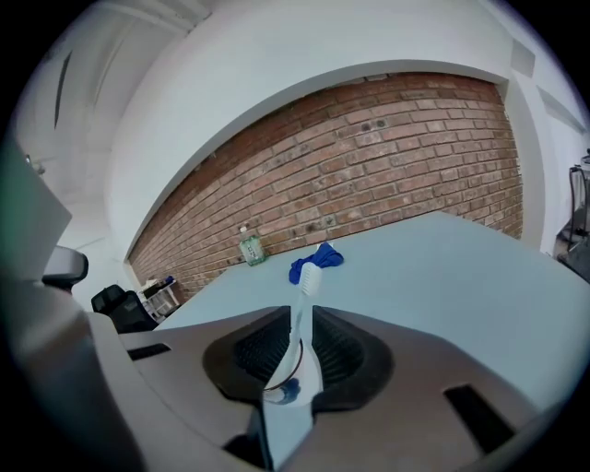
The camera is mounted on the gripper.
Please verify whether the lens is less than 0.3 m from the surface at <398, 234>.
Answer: Nope
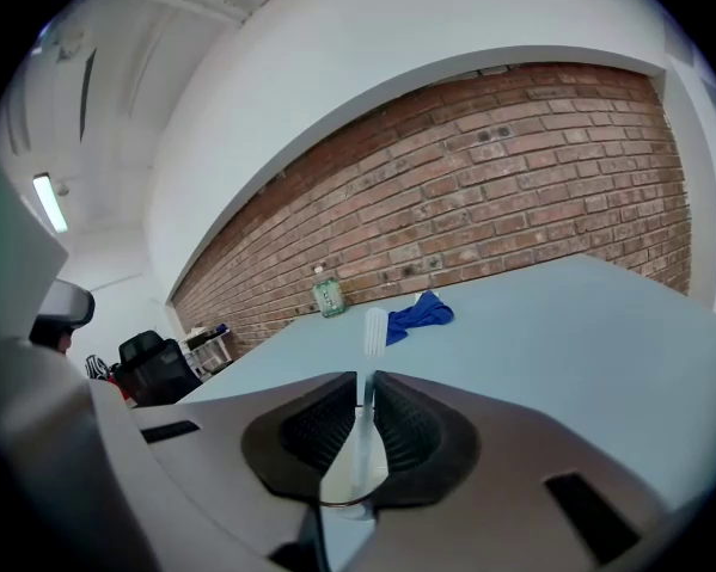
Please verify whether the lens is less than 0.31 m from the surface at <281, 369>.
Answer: Nope
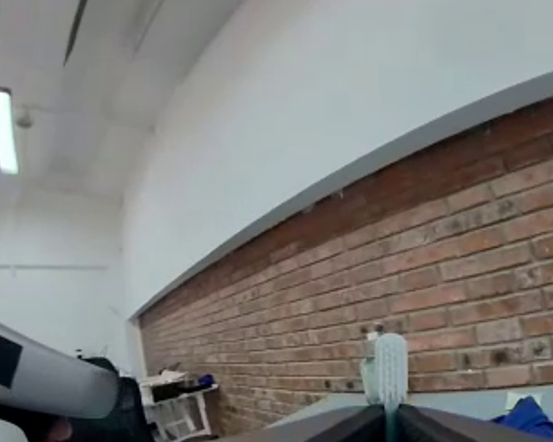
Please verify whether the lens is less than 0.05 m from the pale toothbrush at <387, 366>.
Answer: Nope
